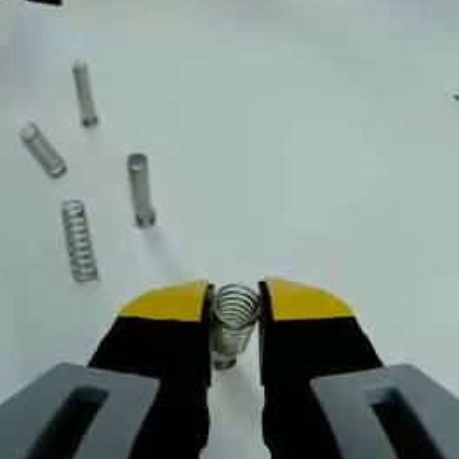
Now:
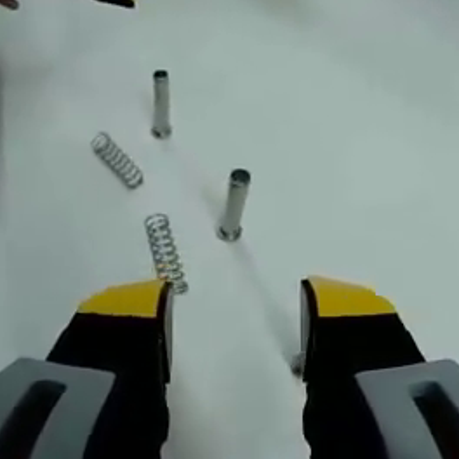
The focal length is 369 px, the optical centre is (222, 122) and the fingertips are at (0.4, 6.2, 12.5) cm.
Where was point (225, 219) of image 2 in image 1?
[136, 205]
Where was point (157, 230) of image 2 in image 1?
[72, 216]
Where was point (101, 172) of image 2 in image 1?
[28, 162]
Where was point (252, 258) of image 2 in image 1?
[167, 244]
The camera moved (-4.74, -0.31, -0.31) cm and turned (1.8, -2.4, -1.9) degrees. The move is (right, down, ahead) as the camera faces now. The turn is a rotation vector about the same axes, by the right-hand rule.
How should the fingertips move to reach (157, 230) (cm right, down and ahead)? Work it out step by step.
In image 1: (72, 216)
Lens distortion: too large to triangulate
Depth ≈ 22.8 cm
Right of the camera ≈ -4.2 cm
Down from the camera ≈ 7.0 cm
From the fingertips = (right, down, depth) - fingertips = (-4.2, 7.0, 22.8) - (0.4, 6.2, 12.5) = (-4.6, 0.8, 10.3) cm
Would closing now pinch that exact spot? no
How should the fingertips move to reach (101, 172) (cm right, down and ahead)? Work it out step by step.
In image 1: (28, 162)
Lens distortion: too large to triangulate
Depth ≈ 26.0 cm
Right of the camera ≈ -8.9 cm
Down from the camera ≈ 3.7 cm
From the fingertips = (right, down, depth) - fingertips = (-8.9, 3.7, 26.0) - (0.4, 6.2, 12.5) = (-9.3, -2.5, 13.5) cm
Would closing now pinch that exact spot? no
